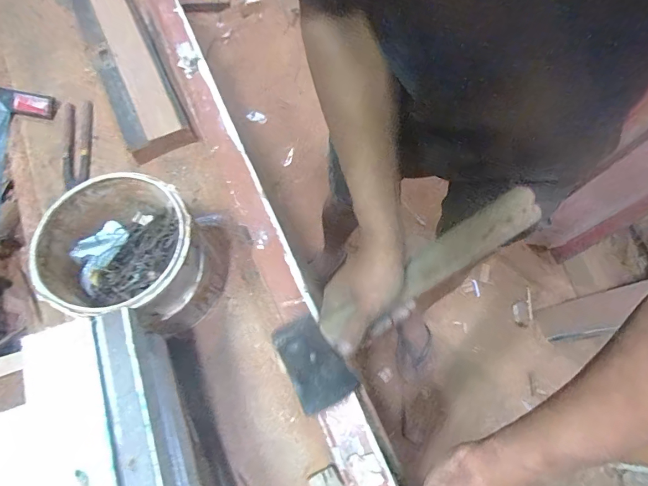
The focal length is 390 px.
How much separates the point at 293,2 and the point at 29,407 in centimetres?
190.7

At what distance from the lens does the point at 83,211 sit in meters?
0.51

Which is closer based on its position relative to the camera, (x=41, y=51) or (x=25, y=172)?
(x=25, y=172)

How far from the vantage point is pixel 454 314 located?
1231mm

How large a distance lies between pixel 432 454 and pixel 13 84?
1324 mm

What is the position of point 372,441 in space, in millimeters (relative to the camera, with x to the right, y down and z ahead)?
(55, 224, 440)

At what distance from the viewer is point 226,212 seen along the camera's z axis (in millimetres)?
676

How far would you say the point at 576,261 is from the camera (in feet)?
4.15

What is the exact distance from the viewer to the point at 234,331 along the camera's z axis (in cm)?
61.1

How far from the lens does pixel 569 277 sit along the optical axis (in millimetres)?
1250

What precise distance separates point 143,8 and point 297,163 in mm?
732

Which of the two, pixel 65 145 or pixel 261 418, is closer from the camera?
pixel 261 418

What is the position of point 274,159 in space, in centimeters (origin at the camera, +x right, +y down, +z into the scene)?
(-18.5, -31.5, 147.1)

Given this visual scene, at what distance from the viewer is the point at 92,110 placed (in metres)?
0.75

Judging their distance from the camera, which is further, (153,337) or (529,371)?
(529,371)

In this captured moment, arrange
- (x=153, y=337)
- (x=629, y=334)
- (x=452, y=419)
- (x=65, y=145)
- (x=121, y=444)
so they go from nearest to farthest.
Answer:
(x=629, y=334) < (x=121, y=444) < (x=153, y=337) < (x=65, y=145) < (x=452, y=419)

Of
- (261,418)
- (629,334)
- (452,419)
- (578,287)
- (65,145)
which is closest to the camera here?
(629,334)

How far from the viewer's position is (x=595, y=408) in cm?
29.7

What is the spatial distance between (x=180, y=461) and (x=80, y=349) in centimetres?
16.1

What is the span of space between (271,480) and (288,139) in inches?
47.62

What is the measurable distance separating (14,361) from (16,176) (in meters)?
0.37

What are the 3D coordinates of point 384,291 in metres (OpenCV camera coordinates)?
(0.061, 0.050, 0.398)

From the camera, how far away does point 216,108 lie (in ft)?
2.02
